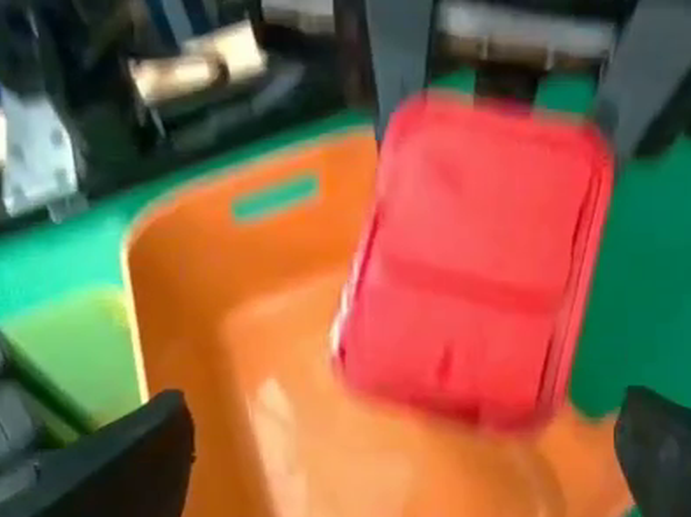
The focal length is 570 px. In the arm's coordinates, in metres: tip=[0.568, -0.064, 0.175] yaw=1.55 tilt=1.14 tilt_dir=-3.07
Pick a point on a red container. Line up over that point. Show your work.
Red container: pixel (458, 325)
Where the gripper would land: (405, 420)
Offset right in the image ≈ 0.013 m
Offset up in the image ≈ 0.012 m
Image right, in the arm's axes = (cos(yaw), sin(yaw)) = (cos(1.55), sin(1.55)) = (0.021, 1.000)
Image up, in the arm's axes = (-sin(yaw), cos(yaw)) = (-1.000, 0.021)
Move = offset right · image right + offset up · image up = 0.013 · (0.021, 1.000) + 0.012 · (-1.000, 0.021) = (-0.012, 0.013) m
Goal = tip + move = (0.568, -0.064) + (-0.012, 0.013) = (0.556, -0.051) m
Distance to move = √((-0.012)² + 0.013²) = 0.018 m
Lined up before moving (within 0.02 m)? 0.018 < 0.02, so yes
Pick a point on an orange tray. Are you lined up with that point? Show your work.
Orange tray: pixel (372, 516)
Where the gripper would land: (405, 420)
Offset right in the image ≈ -0.030 m
Offset up in the image ≈ 0.047 m (as if seen from straight overhead; perspective puts the point's pixel below the landing spot)
Image right, in the arm's axes = (cos(yaw), sin(yaw)) = (cos(1.55), sin(1.55)) = (0.021, 1.000)
Image up, in the arm's axes = (-sin(yaw), cos(yaw)) = (-1.000, 0.021)
Move = offset right · image right + offset up · image up = -0.030 · (0.021, 1.000) + 0.047 · (-1.000, 0.021) = (-0.048, -0.029) m
Goal = tip + move = (0.568, -0.064) + (-0.048, -0.029) = (0.520, -0.093) m
Distance to move = √((-0.048)² + (-0.029)²) = 0.056 m
Lined up (within 0.02 m)? 0.056 ≥ 0.02, so no
